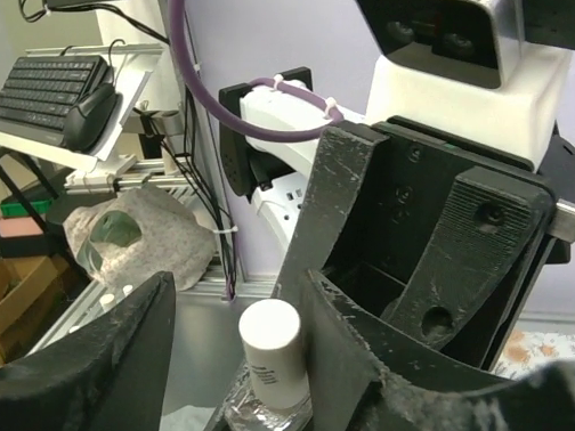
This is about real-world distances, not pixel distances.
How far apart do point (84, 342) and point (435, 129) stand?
129mm

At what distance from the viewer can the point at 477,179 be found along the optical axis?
140 millimetres

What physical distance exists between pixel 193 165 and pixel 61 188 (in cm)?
167.2

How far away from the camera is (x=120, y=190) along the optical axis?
4.227ft

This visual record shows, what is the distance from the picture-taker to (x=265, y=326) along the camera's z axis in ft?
0.403

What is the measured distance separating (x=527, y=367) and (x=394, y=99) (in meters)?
0.566

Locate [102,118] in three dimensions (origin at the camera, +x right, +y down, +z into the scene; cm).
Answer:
(-24.6, -12.9, 63.2)

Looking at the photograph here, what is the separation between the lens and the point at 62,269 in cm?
215.8

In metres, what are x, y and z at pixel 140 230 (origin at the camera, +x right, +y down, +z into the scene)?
(-0.242, 0.025, 0.793)

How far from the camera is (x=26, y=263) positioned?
2149 millimetres

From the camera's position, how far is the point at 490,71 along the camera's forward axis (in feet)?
0.487

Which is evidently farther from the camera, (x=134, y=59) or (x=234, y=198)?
(x=234, y=198)

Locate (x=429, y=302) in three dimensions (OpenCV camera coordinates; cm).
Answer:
(4.0, 2.5, 14.6)

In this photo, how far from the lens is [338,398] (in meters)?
0.081

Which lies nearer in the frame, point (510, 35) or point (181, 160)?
point (510, 35)

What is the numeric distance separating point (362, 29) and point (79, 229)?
1.705ft

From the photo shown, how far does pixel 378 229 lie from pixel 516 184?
50 mm

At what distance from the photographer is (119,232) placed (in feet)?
2.600

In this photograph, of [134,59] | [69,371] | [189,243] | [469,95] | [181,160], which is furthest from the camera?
[189,243]

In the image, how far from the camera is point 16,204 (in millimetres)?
2106

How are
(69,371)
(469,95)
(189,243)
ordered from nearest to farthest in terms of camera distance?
(69,371)
(469,95)
(189,243)

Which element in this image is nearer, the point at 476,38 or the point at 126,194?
the point at 476,38

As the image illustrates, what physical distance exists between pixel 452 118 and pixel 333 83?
517mm
